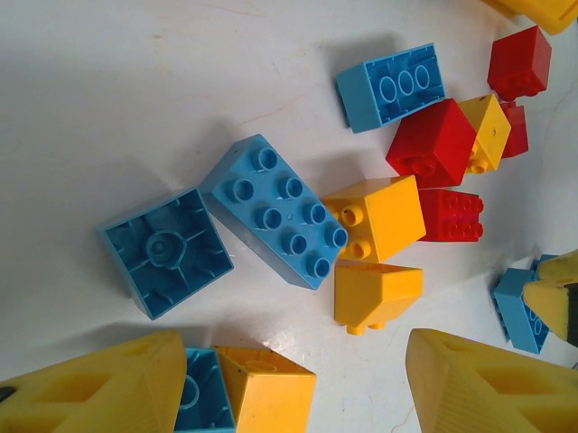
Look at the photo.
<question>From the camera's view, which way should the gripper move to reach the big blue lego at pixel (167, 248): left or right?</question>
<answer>left</answer>
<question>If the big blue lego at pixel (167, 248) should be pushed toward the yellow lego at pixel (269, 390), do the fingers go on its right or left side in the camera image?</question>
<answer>left</answer>
